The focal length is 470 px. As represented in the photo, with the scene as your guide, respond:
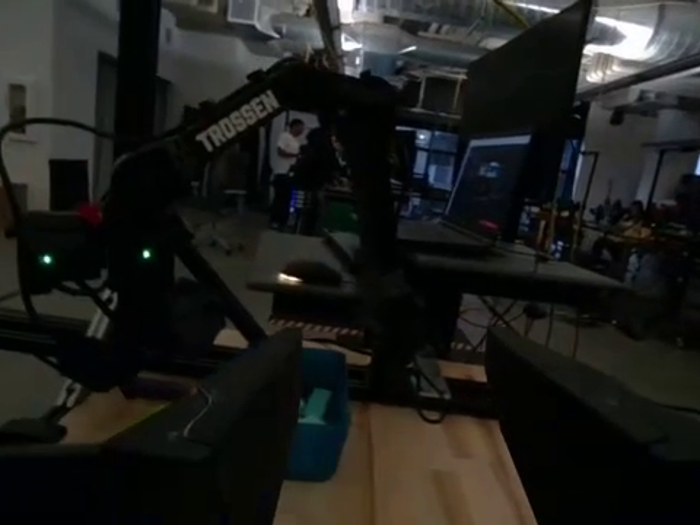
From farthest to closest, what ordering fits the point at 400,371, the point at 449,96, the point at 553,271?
the point at 449,96 > the point at 553,271 > the point at 400,371

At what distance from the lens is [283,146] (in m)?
4.771

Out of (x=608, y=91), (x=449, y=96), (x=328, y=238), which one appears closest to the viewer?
(x=328, y=238)

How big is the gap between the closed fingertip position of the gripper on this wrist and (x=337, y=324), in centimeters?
79.0

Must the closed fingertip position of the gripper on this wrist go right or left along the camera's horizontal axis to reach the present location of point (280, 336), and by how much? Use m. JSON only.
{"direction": "left", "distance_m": 0.025}

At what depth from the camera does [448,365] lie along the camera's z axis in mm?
779

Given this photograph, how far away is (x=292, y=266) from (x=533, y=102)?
1.942 ft

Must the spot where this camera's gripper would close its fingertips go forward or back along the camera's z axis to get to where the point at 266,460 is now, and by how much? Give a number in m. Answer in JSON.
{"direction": "back", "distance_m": 0.030}

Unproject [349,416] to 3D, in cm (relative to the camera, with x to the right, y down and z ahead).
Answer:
(-0.1, 15.9, 48.9)

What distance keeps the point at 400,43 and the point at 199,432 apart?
542.2cm

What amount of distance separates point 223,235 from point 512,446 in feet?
15.623

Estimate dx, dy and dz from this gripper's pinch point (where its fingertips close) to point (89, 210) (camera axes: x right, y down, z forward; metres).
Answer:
(-0.250, -0.066, 0.323)

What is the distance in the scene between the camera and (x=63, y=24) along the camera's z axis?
15.417ft

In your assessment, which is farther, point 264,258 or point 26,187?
point 26,187

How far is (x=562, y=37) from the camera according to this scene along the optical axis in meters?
0.882

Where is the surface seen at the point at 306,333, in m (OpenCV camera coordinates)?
(-0.078, 0.127, 0.852)

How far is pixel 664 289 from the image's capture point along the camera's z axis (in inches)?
162.60

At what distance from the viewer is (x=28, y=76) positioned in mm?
4630

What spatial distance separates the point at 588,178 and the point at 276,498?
5.571m

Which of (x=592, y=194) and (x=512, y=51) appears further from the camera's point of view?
(x=592, y=194)

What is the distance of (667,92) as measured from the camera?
464.8cm

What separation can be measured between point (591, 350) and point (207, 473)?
3905 mm

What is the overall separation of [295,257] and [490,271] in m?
0.449

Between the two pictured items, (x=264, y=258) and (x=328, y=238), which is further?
(x=328, y=238)

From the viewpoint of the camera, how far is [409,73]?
5.165 metres

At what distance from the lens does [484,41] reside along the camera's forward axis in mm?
4874

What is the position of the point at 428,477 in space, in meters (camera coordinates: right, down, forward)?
(0.081, 0.224, 0.491)
